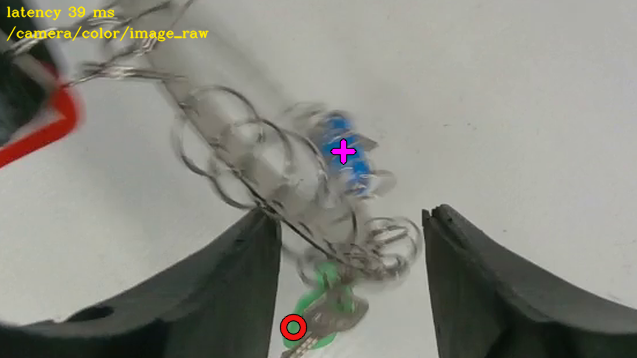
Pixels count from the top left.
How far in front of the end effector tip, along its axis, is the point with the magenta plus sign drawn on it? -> 14.1 cm
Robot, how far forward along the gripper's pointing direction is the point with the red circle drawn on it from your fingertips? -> 3.6 cm
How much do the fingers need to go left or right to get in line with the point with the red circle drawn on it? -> left by 3.8 cm
